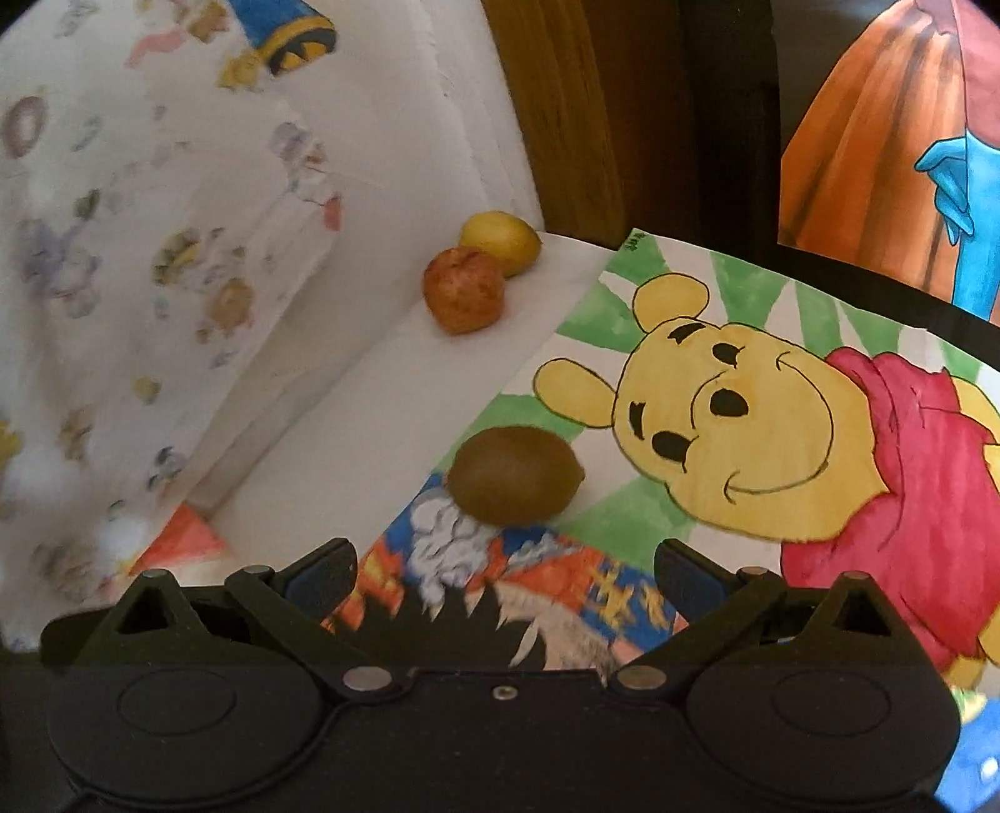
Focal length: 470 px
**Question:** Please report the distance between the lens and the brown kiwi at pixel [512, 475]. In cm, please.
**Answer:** The camera is 20.8 centimetres from the brown kiwi at pixel [512, 475].

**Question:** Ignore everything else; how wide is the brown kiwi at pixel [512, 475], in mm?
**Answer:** The brown kiwi at pixel [512, 475]: about 58 millimetres.

